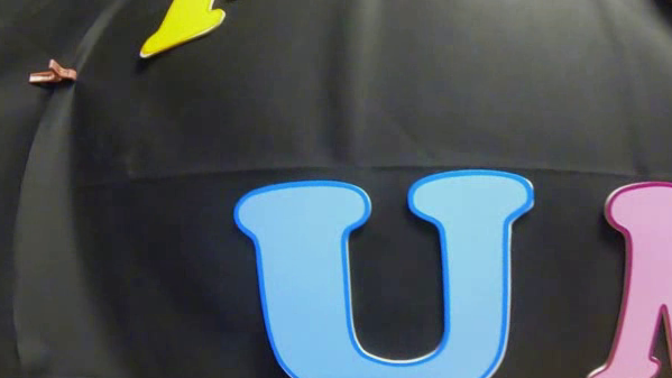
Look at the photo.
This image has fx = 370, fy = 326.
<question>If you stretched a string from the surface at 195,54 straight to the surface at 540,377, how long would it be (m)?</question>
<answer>In the real scene, the surface at 195,54 and the surface at 540,377 are separated by 0.697 m, point to point.</answer>
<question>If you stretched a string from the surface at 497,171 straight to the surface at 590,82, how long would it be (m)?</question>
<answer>In the real scene, the surface at 497,171 and the surface at 590,82 are separated by 0.178 m, point to point.</answer>
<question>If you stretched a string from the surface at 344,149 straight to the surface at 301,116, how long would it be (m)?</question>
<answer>In the real scene, the surface at 344,149 and the surface at 301,116 are separated by 0.077 m, point to point.</answer>
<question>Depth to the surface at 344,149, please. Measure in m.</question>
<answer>The surface at 344,149 appears at a camera distance of 0.405 m.</answer>
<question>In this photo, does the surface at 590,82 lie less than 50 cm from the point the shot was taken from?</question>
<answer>yes</answer>
